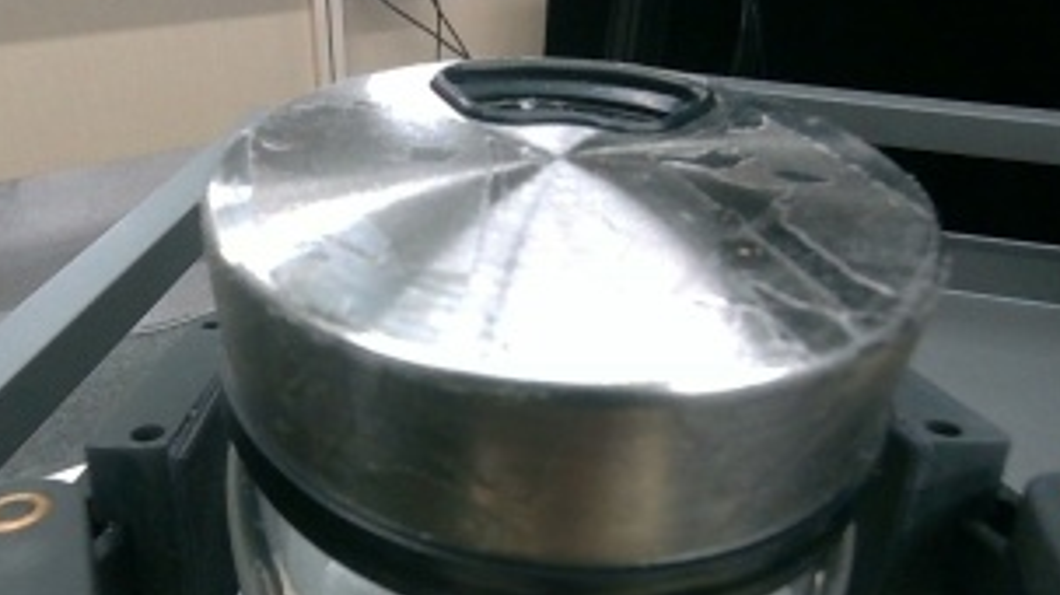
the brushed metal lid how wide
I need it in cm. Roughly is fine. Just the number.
5
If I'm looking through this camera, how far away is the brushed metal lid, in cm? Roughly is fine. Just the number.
5
